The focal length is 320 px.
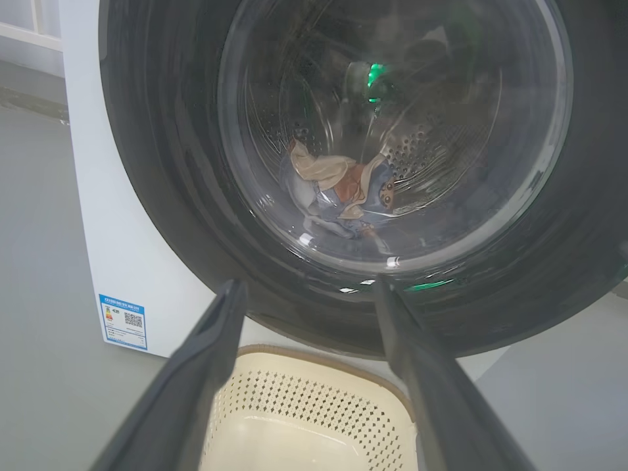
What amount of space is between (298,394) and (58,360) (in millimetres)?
367

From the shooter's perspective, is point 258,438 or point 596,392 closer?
point 258,438

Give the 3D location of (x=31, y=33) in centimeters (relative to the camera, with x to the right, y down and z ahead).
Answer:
(-83.7, -59.7, 89.6)

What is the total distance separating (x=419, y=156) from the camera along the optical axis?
36.1 cm

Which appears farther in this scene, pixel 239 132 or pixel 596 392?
pixel 596 392

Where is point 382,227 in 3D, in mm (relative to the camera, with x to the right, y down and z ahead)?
(82, -10, 384)

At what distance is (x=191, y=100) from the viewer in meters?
0.286

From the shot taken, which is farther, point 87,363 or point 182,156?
point 87,363

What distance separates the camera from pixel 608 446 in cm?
59.4

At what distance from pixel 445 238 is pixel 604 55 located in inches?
8.09

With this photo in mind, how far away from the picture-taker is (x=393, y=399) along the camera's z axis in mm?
438

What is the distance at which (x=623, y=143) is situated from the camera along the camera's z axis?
23.9 cm

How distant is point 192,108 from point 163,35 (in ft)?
0.200

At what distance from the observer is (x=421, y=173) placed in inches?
14.42

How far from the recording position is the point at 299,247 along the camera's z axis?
14.63 inches

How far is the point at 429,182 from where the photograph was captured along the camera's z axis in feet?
1.201

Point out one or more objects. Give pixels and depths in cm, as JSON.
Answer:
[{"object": "clothes", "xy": [346, 190], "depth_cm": 39.5}, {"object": "blue label sticker", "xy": [123, 321], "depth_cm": 46.9}]
